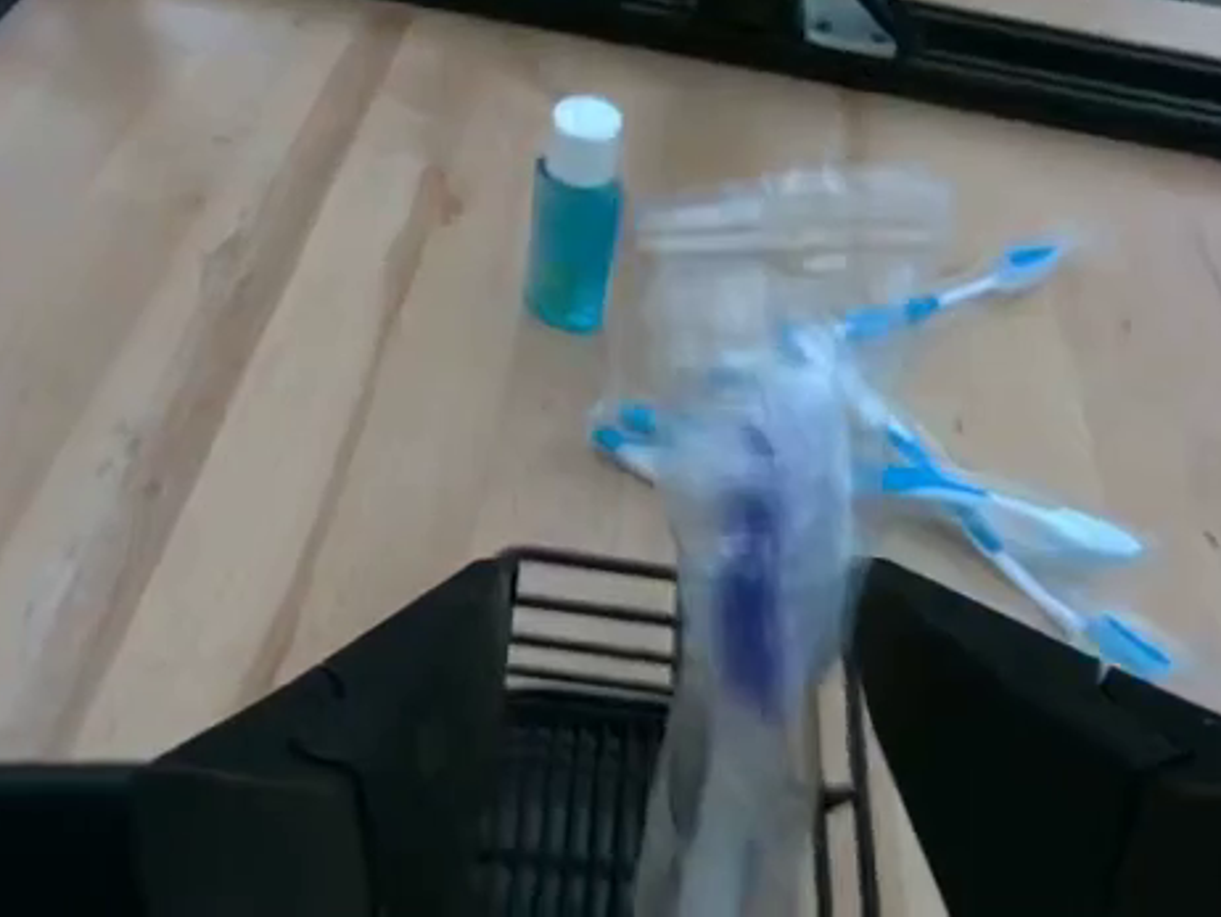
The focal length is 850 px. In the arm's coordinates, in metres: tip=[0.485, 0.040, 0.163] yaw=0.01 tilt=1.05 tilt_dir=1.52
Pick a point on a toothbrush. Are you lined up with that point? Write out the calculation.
Toothbrush: pixel (1029, 260)
Where the gripper would land, going straight down: (579, 866)
Gap right in the image ≈ 0.193 m
Gap up in the image ≈ 0.244 m
Image right, in the arm's axes = (cos(yaw), sin(yaw)) = (cos(0.01), sin(0.01)) = (1.000, 0.010)
Image up, in the arm's axes = (-sin(yaw), cos(yaw)) = (-0.010, 1.000)
Move = gap right × image right + gap up × image up = 0.193 × (1.000, 0.010) + 0.244 × (-0.010, 1.000) = (0.191, 0.246) m
Goal = tip + move = (0.485, 0.040) + (0.191, 0.246) = (0.676, 0.286) m
Distance to move = √(0.191² + 0.246²) = 0.311 m
Lined up (within 0.02 m)? 0.311 ≥ 0.02, so no
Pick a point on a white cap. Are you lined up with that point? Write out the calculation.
White cap: pixel (582, 154)
Where the gripper would land, going straight down: (579, 866)
Gap right in the image ≈ -0.010 m
Gap up in the image ≈ 0.189 m
Image right, in the arm's axes = (cos(yaw), sin(yaw)) = (cos(0.01), sin(0.01)) = (1.000, 0.010)
Image up, in the arm's axes = (-sin(yaw), cos(yaw)) = (-0.010, 1.000)
Move = gap right × image right + gap up × image up = -0.010 × (1.000, 0.010) + 0.189 × (-0.010, 1.000) = (-0.012, 0.189) m
Goal = tip + move = (0.485, 0.040) + (-0.012, 0.189) = (0.473, 0.229) m
Distance to move = √((-0.012)² + 0.189²) = 0.189 m
Lined up (within 0.02 m)? 0.189 ≥ 0.02, so no
